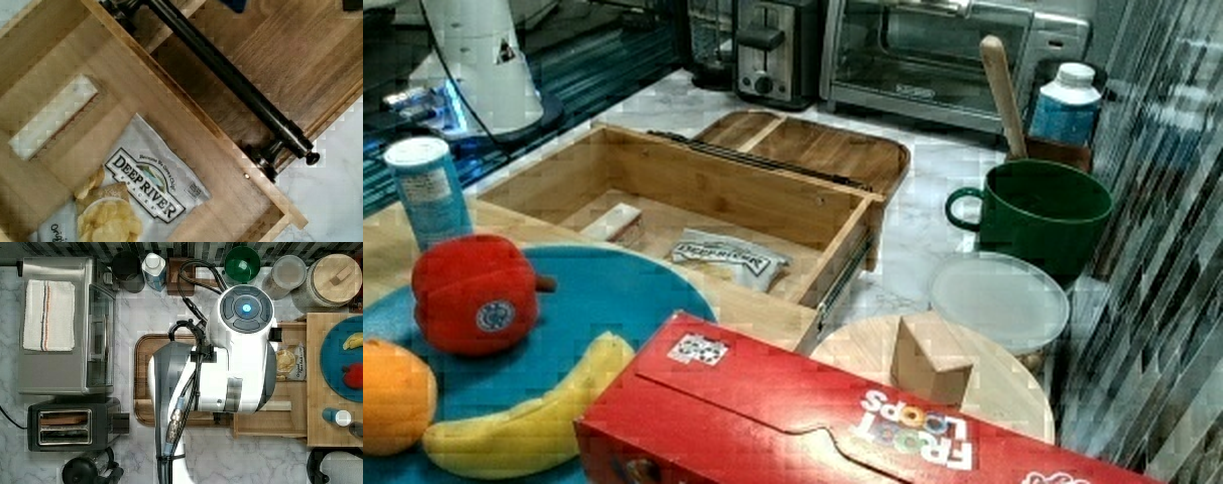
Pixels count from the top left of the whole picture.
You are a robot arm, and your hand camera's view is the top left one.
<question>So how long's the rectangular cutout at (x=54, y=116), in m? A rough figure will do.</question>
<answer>I'd guess 0.12 metres.</answer>
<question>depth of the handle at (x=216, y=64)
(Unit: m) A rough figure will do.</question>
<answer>About 0.38 metres.</answer>
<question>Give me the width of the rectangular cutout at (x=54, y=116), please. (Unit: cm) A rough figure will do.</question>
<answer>Probably around 3 centimetres.</answer>
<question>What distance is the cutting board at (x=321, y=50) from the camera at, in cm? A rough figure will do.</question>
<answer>The camera is 45 centimetres from the cutting board at (x=321, y=50).</answer>
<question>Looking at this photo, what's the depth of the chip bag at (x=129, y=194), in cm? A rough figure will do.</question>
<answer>The depth is 39 centimetres.</answer>
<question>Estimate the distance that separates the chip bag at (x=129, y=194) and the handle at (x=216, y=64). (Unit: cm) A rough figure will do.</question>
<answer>~17 centimetres</answer>
